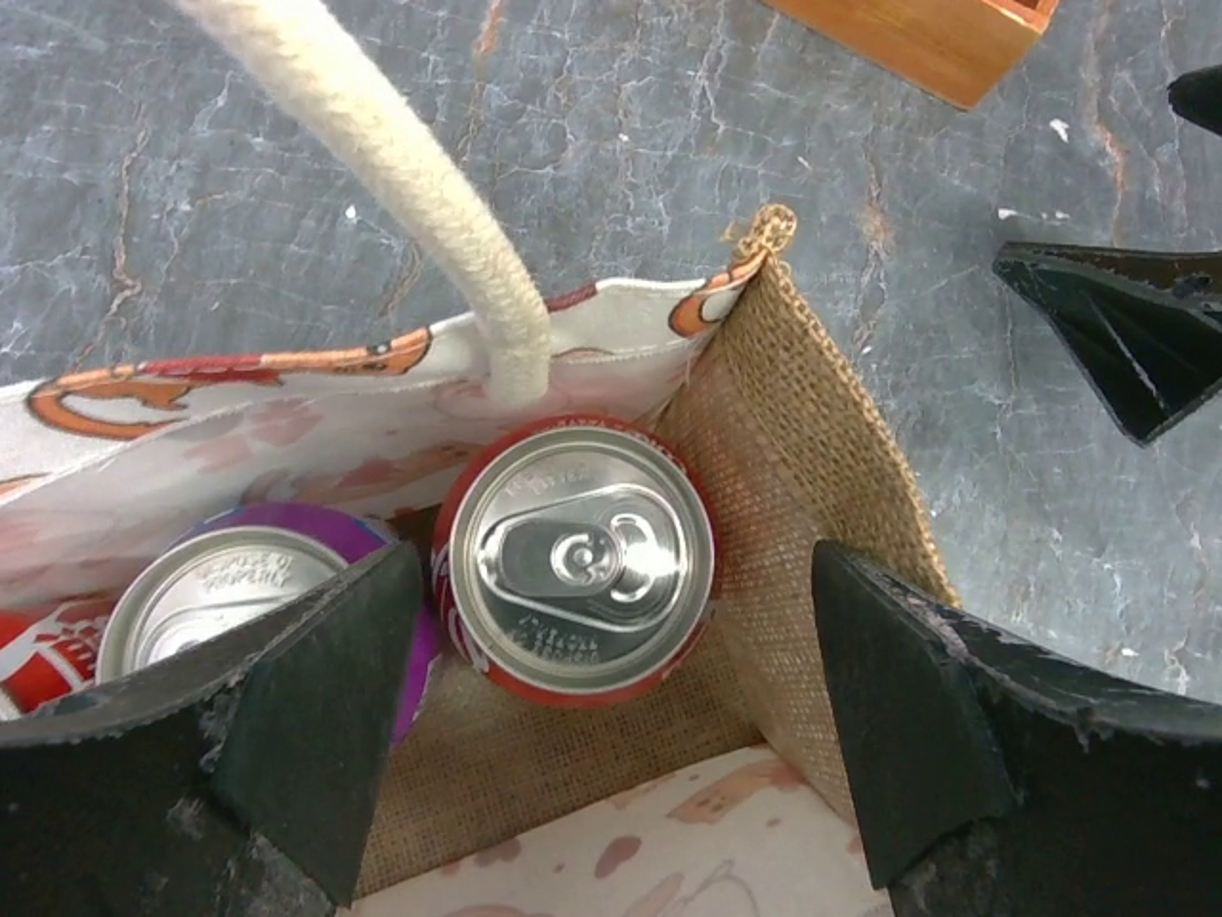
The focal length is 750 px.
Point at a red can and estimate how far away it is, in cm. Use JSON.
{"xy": [575, 530], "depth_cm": 15.0}
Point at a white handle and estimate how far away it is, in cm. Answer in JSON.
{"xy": [291, 42], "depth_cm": 6.8}
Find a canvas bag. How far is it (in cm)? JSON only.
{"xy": [125, 453], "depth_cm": 13.9}
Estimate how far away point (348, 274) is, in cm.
26.9
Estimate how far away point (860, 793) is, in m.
0.12
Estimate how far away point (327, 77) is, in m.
0.07
